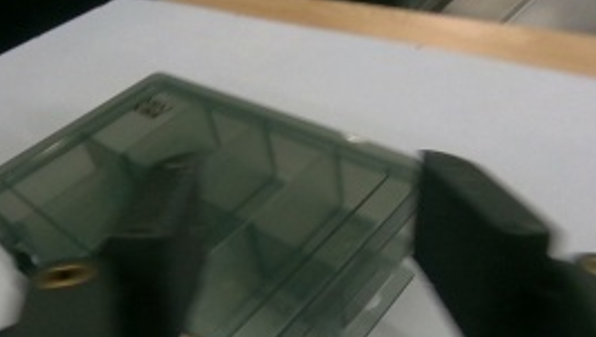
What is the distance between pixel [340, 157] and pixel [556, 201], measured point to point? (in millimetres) Somewhere around 113 millimetres.
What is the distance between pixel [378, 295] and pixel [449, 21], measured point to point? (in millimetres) Somewhere around 361 millimetres.
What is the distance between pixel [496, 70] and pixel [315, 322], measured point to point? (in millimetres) Somewhere around 255 millimetres.
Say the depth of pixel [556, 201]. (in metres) It's 0.248 metres away.
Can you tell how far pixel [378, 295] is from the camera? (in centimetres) Estimated at 17.8 centimetres.
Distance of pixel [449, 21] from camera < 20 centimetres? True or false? False
